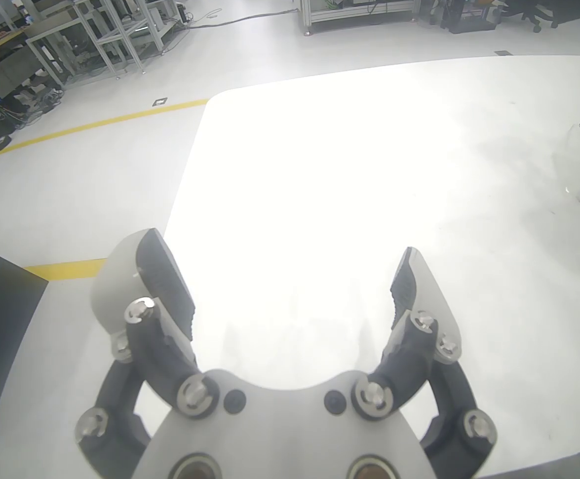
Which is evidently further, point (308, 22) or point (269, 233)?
point (308, 22)

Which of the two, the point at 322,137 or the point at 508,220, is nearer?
the point at 508,220

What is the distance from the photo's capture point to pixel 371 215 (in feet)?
0.854

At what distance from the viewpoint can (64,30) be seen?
8.759 ft

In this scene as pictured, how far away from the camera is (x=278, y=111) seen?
0.406 metres

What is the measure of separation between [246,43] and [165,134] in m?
1.708

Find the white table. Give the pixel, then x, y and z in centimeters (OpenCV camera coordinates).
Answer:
(356, 140), at (9.5, -14.1, 33.6)

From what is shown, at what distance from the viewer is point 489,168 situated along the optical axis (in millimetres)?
278

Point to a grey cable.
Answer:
(243, 20)

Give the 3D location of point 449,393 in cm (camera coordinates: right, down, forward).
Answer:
(4.8, 4.6, 6.8)

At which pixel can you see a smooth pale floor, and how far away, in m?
[79, 190], 1.578 m

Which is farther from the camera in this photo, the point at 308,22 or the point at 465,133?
the point at 308,22

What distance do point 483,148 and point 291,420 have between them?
38.8 centimetres

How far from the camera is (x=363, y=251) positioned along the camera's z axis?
23.7 cm

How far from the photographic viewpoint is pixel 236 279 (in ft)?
0.776

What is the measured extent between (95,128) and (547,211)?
292.8cm

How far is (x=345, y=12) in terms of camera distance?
2.280 meters

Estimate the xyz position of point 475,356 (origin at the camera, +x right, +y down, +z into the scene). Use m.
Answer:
(0.141, 0.089, 0.173)

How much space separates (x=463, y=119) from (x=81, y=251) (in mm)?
1726

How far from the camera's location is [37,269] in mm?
1244
